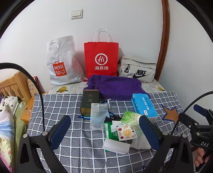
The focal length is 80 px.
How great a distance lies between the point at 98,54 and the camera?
50.2cm

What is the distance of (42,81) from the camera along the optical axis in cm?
67.0

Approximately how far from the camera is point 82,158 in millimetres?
200

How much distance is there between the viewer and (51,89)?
49.4 cm

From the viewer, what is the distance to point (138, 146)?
0.227 meters

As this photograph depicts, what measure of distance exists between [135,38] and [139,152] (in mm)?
771

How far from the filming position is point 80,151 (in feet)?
0.717

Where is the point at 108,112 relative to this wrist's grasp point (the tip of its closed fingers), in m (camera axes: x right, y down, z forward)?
(0.018, 0.060, 0.242)

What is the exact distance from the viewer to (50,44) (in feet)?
1.088

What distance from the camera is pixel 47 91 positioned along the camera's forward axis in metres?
0.751

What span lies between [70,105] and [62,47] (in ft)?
1.083

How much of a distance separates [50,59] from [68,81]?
0.204m

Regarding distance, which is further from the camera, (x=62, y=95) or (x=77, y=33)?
(x=77, y=33)

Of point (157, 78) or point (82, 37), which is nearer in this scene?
point (82, 37)

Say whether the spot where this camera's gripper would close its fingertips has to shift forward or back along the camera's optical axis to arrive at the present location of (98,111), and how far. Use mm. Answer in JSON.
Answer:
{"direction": "forward", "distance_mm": 180}

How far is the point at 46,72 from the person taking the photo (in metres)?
0.621

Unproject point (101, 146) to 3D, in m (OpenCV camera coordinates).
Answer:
(-0.013, 0.192, 0.245)

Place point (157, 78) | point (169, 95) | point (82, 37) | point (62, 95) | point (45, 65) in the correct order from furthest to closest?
point (157, 78) > point (45, 65) > point (82, 37) > point (169, 95) > point (62, 95)

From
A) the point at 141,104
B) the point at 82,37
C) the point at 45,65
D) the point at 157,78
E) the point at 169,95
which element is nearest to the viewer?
the point at 141,104

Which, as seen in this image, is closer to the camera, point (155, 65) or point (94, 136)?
point (94, 136)

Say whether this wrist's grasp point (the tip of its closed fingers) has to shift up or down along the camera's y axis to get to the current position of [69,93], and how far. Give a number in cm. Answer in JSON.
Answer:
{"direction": "up", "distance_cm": 3.2}

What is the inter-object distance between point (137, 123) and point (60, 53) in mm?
516

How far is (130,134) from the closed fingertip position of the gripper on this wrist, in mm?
179

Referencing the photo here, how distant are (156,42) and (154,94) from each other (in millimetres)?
540

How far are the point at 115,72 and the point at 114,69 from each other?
1.01 inches

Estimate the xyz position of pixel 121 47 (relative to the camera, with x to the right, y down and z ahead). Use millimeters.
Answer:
(139, -376, 596)

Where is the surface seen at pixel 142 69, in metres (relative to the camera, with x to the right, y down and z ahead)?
(0.287, -0.174, 0.568)
